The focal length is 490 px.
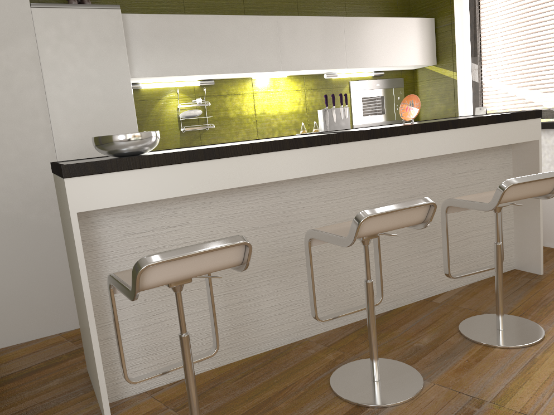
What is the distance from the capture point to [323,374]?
2389mm

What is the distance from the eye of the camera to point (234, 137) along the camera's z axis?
166 inches

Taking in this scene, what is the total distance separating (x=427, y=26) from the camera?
4.65 m

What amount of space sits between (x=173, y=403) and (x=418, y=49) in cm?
380

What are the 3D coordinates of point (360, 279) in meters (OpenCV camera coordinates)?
(0.50, 0.43, 2.95)

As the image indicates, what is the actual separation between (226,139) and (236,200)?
5.76 ft

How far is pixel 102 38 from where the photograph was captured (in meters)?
3.22

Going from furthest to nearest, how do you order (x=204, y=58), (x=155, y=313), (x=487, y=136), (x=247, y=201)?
(x=204, y=58)
(x=487, y=136)
(x=247, y=201)
(x=155, y=313)

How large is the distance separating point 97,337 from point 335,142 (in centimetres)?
144

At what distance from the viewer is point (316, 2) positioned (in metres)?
4.45

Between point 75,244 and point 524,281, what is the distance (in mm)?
2844

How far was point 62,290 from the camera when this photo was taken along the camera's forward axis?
3252mm

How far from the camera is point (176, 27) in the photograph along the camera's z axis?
3.56 meters

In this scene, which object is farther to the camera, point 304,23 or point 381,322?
point 304,23

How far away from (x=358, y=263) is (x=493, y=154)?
51.3 inches

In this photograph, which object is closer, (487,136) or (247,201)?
(247,201)

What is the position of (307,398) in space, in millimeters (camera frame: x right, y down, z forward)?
(136, 846, 2194)

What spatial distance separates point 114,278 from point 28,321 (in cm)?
185

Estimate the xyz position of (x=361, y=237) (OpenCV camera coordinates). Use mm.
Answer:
(334, 119, 1960)

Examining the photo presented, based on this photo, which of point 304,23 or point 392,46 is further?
point 392,46

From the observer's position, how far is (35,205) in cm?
313

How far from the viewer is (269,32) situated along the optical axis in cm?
391

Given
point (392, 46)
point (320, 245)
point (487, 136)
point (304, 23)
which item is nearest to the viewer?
point (320, 245)
